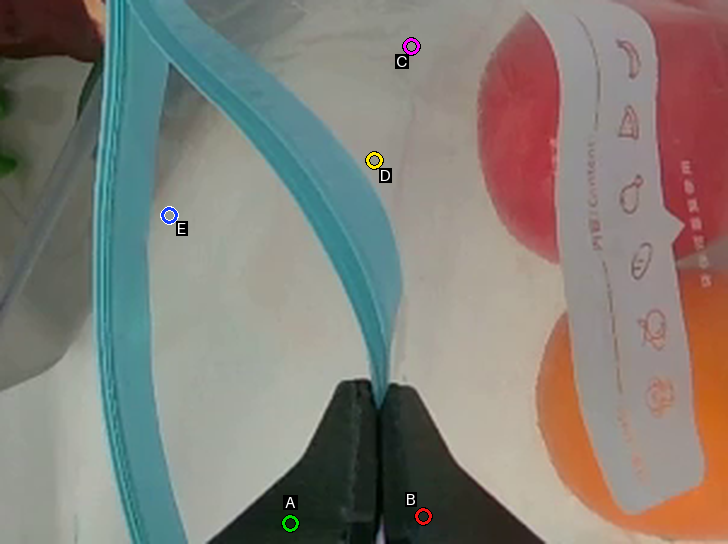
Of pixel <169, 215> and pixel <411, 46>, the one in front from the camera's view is pixel <411, 46>.
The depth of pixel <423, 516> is 9.1 cm.
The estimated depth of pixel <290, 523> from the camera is 9.0 cm.
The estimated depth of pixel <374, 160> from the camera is 35.4 cm.
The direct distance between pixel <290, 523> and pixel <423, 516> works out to 1.3 cm.
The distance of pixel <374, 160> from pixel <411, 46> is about 4.3 cm.
